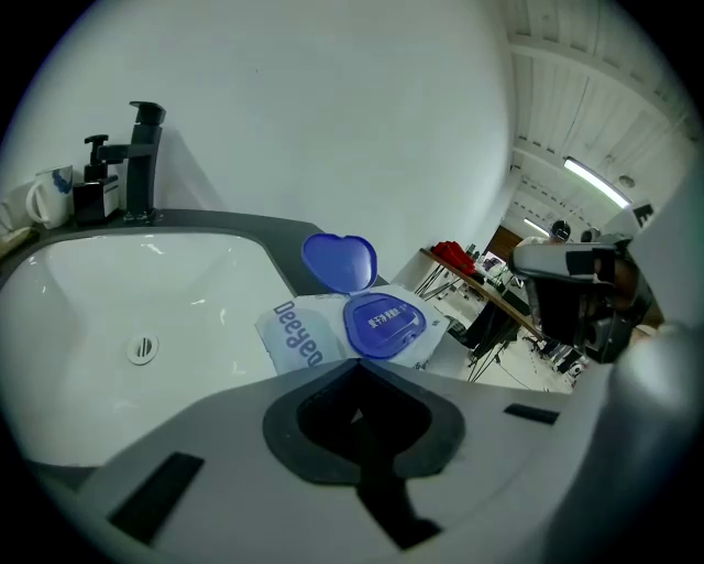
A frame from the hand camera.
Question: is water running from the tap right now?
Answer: No, it's not running.

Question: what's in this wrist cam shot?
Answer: A fisheye view of a white sink with a black faucet, a soap dispenser and a mug beside it, a pack with its blue lid flipped open, and a cluttered room in the background.

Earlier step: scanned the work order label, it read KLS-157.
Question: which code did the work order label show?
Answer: The work order label read KLS-157.

Question: Looking at this photo, what's the depth of the point at 272,282 (m)? No need to be exact. Tell me briefly.
Answer: The point at 272,282 sits 0.21 m from the camera.

